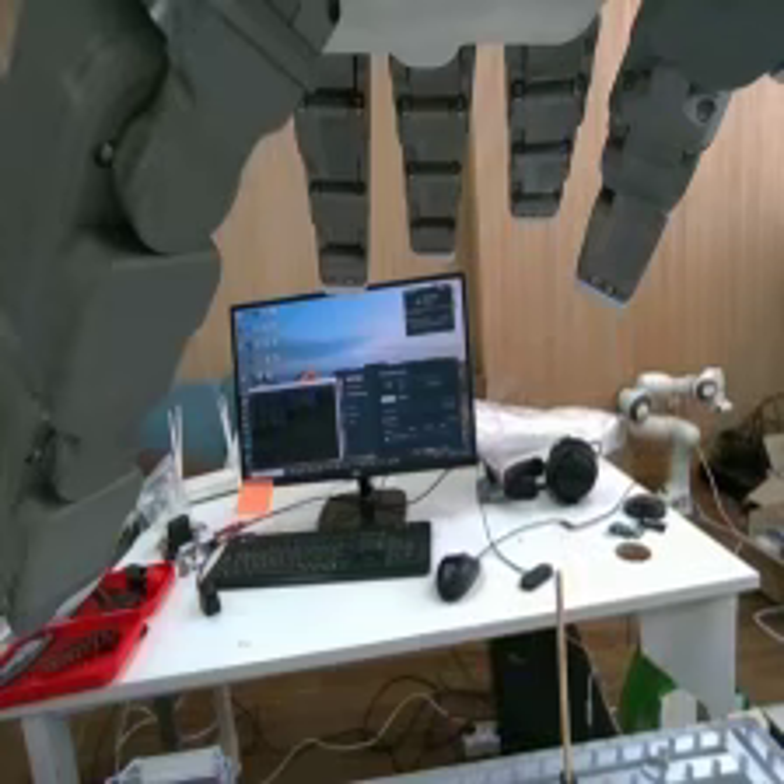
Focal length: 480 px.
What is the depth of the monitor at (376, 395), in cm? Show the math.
Real size ≈ 53.5 cm
Edge pixels: (240, 404), (471, 389)
Size in the image = √((471 - 240)² + (404 - 389)²) = 231 px
Distance = focal length · real size / size in the image = 480 · 53.5 / 231 = 111.2 cm
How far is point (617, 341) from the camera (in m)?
2.752
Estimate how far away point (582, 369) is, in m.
2.747
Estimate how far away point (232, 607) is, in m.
0.863
